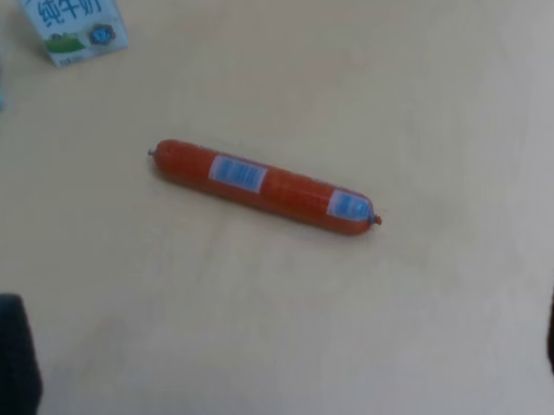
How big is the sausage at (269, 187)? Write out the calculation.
Actual span ~ 17.0 cm
Endpoints: (149, 151), (380, 222)
Span in pixels = sqrt((380 - 149)**2 + (222 - 151)**2) = 242 px
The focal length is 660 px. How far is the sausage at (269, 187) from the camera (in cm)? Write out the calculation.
Depth = focal length * actual span / span in pixels = 660 * 17.0 / 242 = 46.4 cm
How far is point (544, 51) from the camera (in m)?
0.506
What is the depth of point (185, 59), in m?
0.537
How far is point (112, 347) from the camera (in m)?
0.403
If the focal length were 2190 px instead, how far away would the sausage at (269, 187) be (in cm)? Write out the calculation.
Depth = focal length * actual span / span in pixels = 2190 * 17.0 / 242 = 153.8 cm
